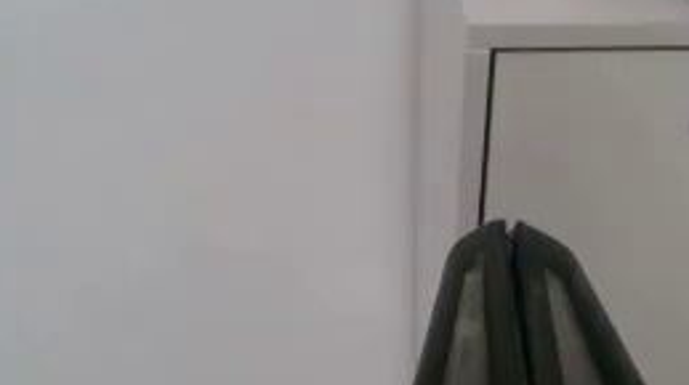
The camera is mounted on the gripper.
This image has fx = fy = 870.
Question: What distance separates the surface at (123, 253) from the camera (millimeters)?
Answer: 688

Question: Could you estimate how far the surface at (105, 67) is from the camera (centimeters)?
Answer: 59.7

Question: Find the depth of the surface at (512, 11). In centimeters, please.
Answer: 28.3

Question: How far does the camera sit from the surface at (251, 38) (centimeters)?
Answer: 58.2

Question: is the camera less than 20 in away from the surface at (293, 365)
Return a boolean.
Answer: False

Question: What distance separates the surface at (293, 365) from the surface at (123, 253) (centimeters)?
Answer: 17.8

